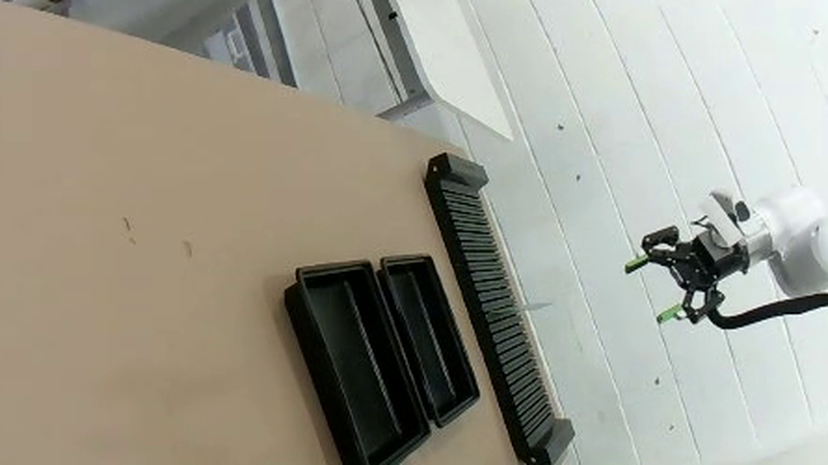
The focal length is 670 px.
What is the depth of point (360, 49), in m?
2.445
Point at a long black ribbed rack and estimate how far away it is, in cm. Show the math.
Pixel: (540, 434)
Endpoints: (447, 155), (551, 463)
Span in pixels = sqrt((551 - 447)**2 + (463 - 155)**2) = 325 px
Real span ~ 47.9 cm
Depth = focal length * real span / span in pixels = 670 * 47.9 / 325 = 98.7 cm
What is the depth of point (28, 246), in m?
0.348
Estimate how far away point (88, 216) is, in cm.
39.8
